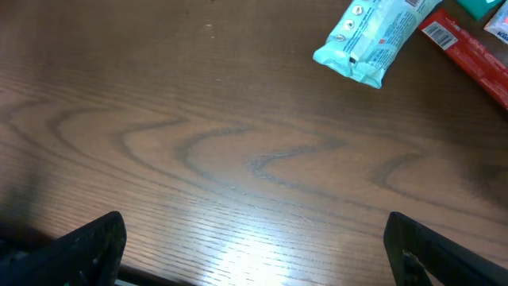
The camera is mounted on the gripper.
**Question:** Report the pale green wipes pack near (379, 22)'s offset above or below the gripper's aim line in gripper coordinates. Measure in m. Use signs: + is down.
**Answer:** -0.074

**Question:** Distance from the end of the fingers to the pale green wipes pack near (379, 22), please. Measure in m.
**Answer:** 0.281

